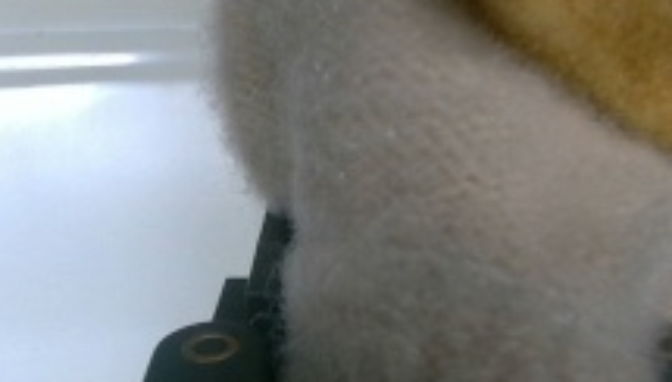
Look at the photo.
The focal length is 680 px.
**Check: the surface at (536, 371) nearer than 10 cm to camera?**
Yes.

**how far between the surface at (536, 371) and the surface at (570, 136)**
Roughly 2.3 cm.

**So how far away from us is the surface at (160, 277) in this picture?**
Roughly 27.0 cm.

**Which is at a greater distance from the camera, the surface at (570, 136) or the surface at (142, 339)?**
The surface at (142, 339).

